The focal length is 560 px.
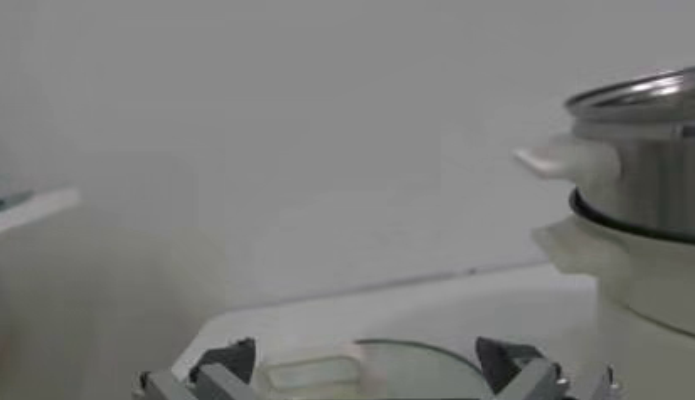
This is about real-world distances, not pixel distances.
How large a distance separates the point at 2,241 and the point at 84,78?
27.4 cm

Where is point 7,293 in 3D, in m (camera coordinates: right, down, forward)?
(-0.504, 0.138, 0.800)

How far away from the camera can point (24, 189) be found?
0.765 m

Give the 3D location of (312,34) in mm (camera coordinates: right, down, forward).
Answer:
(-44, -200, 680)

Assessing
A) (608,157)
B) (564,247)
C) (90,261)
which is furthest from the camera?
(90,261)

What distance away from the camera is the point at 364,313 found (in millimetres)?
662

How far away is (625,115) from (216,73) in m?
0.519

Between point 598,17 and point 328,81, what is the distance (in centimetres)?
31.6

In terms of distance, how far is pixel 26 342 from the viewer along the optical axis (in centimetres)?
81.4

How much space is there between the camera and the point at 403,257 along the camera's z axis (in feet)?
2.377

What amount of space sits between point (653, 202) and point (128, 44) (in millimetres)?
633

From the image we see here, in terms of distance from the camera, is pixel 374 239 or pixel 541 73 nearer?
pixel 541 73

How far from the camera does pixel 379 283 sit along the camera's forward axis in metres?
0.734

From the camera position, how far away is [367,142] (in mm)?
699

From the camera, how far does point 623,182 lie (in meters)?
0.324

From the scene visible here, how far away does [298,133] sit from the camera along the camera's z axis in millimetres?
707

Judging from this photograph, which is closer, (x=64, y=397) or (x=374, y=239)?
(x=374, y=239)
